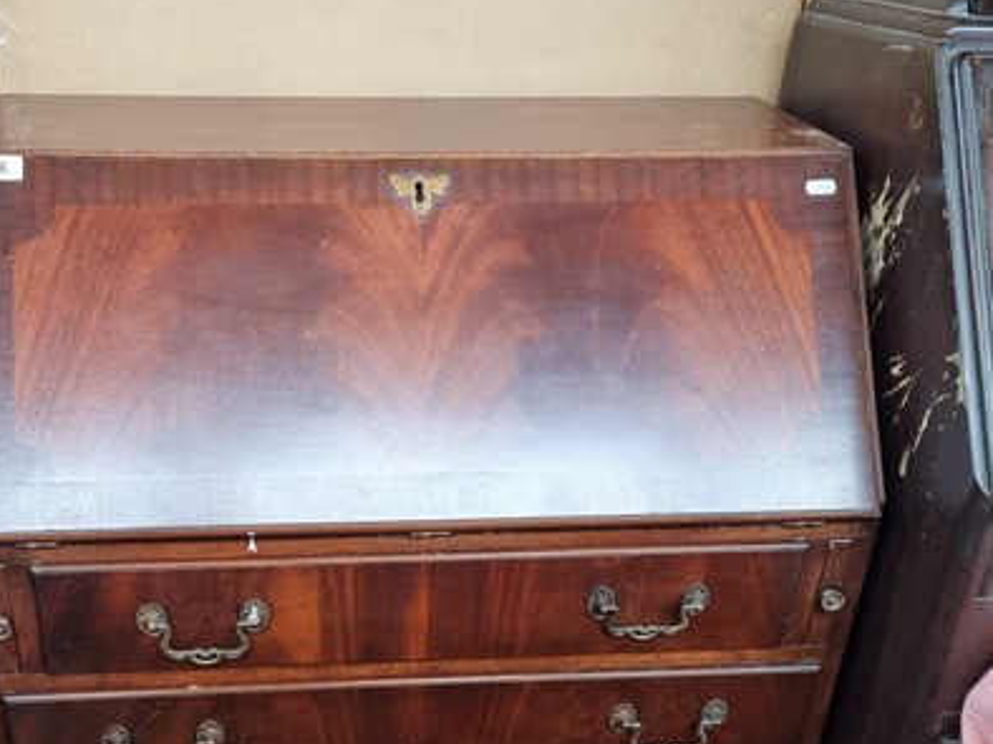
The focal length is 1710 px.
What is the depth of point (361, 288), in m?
1.413
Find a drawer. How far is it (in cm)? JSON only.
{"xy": [407, 730], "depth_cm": 148.6}
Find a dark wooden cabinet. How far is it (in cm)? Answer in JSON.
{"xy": [399, 551], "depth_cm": 139.5}
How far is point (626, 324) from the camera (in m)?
1.430
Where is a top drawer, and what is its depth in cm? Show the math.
Position in the image: (424, 611)
Edge pixels: (39, 619), (810, 596)
Size in pixels = sqrt((810 - 39)^2 + (619 - 596)^2) = 771 px
Real size ≈ 64.1 cm
Distance = focal length * real size / size in pixels = 1710 * 64.1 / 771 = 142.2 cm
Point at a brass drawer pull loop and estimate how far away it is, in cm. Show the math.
Position in the image: (202, 654)
Edge pixels: (142, 631), (265, 626)
Size in pixels = sqrt((265 - 142)^2 + (631 - 626)^2) = 123 px
Real size ≈ 10.1 cm
Distance = focal length * real size / size in pixels = 1710 * 10.1 / 123 = 140.4 cm
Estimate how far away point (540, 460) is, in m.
1.402
